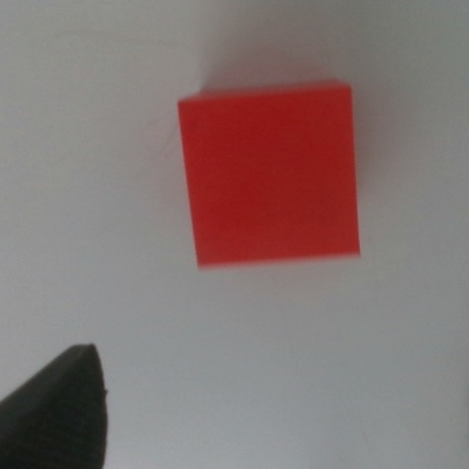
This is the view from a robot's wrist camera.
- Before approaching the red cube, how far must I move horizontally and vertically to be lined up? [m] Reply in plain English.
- Needs 0.006 metres left and 0.022 metres up to point at the red cube.
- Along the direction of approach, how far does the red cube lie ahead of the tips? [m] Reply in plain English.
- 0.067 metres ahead.
